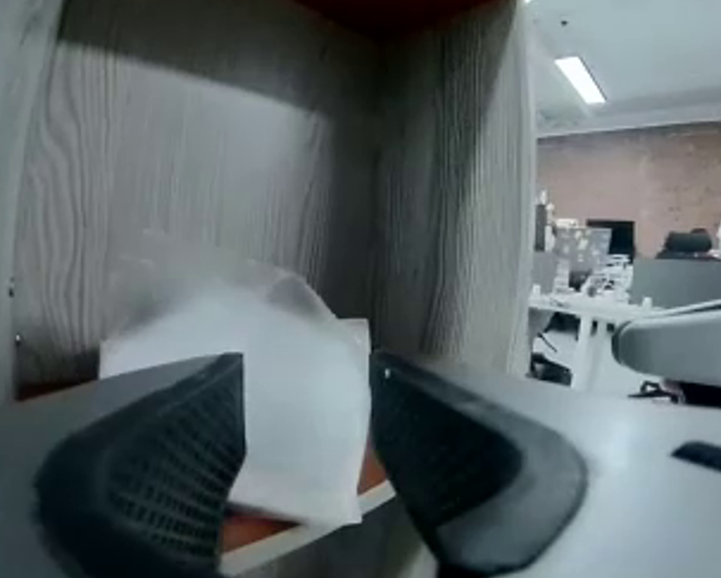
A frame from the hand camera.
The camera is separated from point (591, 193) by 399.0 centimetres.
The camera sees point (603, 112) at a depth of 364.4 centimetres.
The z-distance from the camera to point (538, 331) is 250.1 centimetres.
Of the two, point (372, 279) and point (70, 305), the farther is point (372, 279).
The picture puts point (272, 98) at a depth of 20.2 centimetres.
